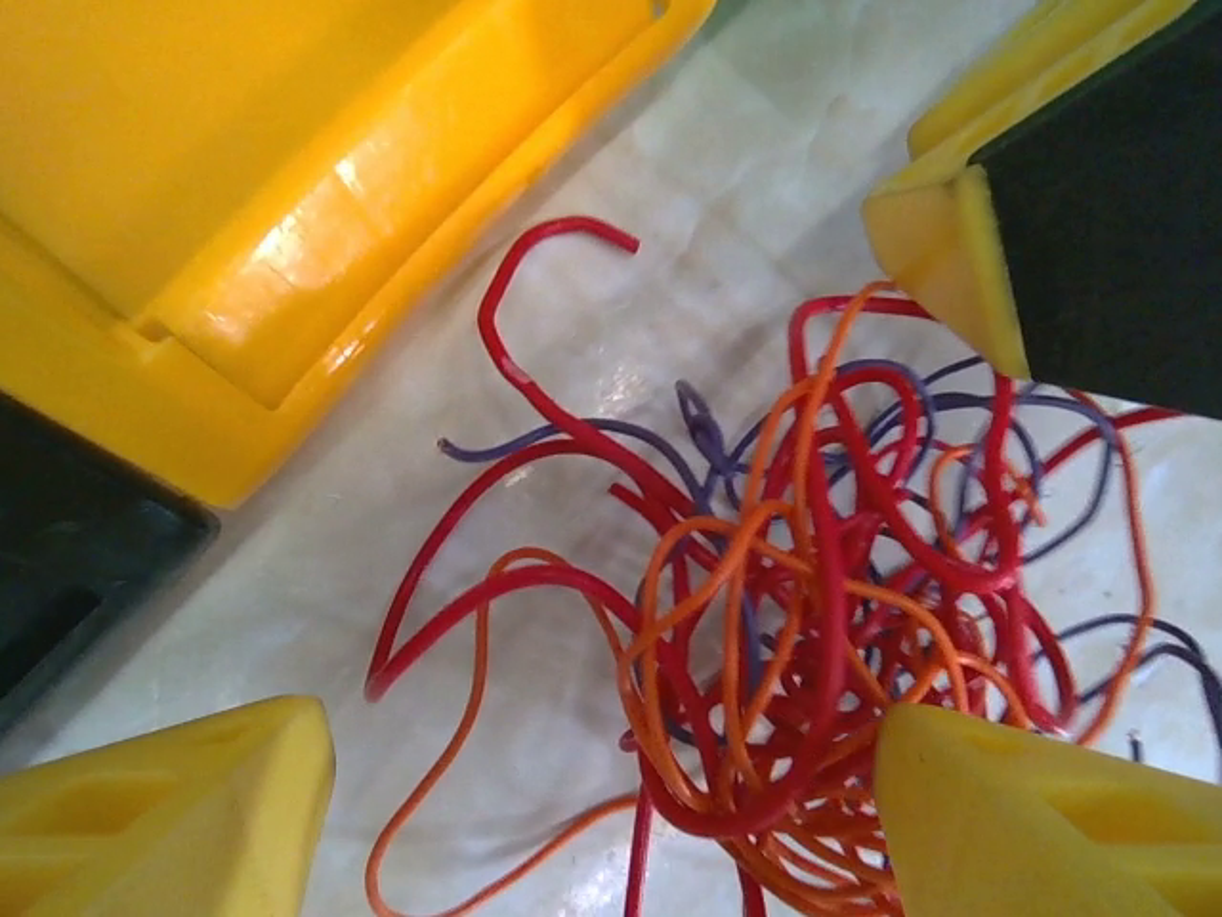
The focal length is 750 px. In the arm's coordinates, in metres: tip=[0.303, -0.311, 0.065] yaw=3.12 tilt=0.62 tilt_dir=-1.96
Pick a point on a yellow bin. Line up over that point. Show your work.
Yellow bin: pixel (239, 180)
Going straight down, the gripper lands at: (537, 674)
Error right in the picture ≈ -0.057 m
Error up in the picture ≈ 0.089 m
Picture right, in the arm's axes = (cos(yaw), sin(yaw)) = (cos(3.12), sin(3.12)) = (-1.000, 0.022)
Picture up, in the arm's axes = (-sin(yaw), cos(yaw)) = (-0.022, -1.000)
Move = error right × picture right + error up × picture up = -0.057 × (-1.000, 0.022) + 0.089 × (-0.022, -1.000) = (0.055, -0.090) m
New position = tip + move = (0.303, -0.311) + (0.055, -0.090) = (0.358, -0.401) m
Distance to move = √(0.055² + (-0.090)²) = 0.105 m
Lined up before moving (within 0.02 m)? 0.105 ≥ 0.02, so no
